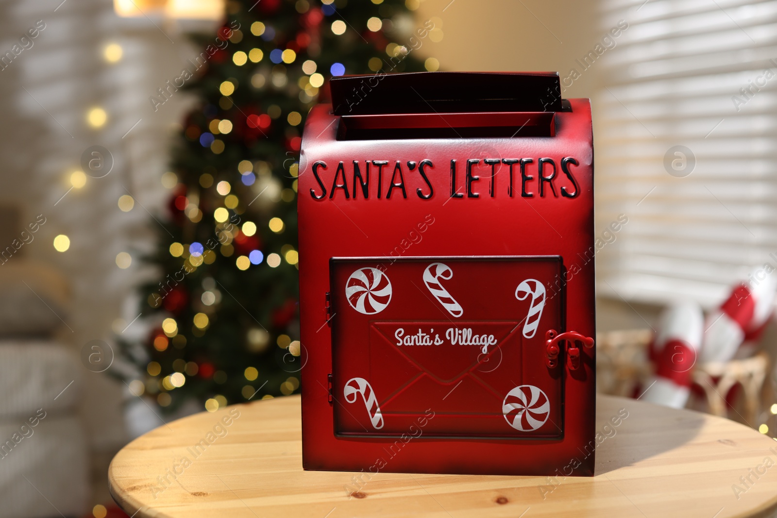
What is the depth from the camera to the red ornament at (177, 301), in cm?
220.5
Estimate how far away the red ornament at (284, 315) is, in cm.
209.8
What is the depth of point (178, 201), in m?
2.234
